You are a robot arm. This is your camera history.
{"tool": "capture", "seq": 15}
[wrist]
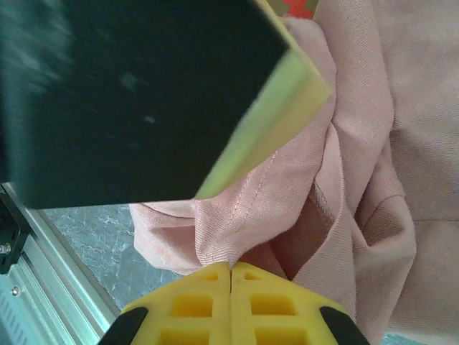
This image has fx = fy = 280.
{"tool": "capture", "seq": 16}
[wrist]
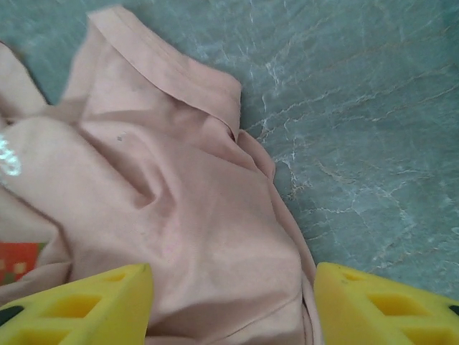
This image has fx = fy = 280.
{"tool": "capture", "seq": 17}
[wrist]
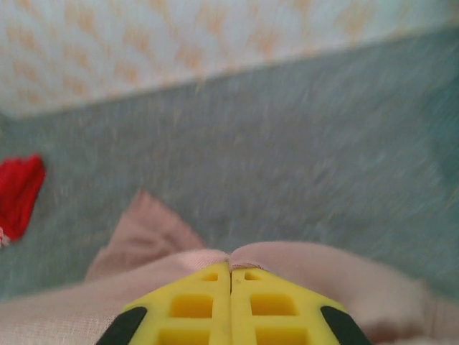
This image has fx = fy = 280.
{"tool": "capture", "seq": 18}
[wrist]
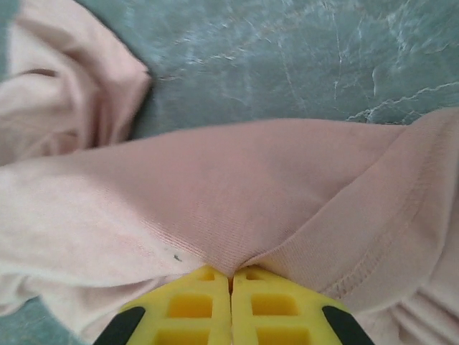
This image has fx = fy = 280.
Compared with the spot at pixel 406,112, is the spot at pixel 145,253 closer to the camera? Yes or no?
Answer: Yes.
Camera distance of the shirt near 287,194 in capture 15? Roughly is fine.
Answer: Maybe 0.10m.
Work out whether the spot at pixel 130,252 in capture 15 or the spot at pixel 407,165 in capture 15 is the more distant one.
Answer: The spot at pixel 130,252 in capture 15 sits farther back.
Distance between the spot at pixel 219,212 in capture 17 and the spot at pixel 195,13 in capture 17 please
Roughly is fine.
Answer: ~0.31m
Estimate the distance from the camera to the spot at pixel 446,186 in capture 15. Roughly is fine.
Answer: Maybe 0.12m.
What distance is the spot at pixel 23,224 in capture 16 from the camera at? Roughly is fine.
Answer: Around 0.19m.
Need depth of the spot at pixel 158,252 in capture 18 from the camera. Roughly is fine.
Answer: Roughly 0.10m.
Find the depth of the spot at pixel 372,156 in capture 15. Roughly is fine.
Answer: Roughly 0.11m.
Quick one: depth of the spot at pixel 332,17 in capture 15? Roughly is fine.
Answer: It's 0.12m away.
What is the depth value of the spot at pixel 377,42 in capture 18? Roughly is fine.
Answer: Around 0.13m.
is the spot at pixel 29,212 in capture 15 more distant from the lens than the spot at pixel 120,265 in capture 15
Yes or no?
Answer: Yes.
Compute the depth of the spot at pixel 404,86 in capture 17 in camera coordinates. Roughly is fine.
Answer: I'd estimate 0.39m.
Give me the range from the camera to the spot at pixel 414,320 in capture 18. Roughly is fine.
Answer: I'd say 0.12m.
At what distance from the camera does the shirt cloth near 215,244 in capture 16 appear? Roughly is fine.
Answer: Roughly 0.15m.
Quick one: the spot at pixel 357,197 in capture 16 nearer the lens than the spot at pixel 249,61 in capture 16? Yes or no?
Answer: Yes.
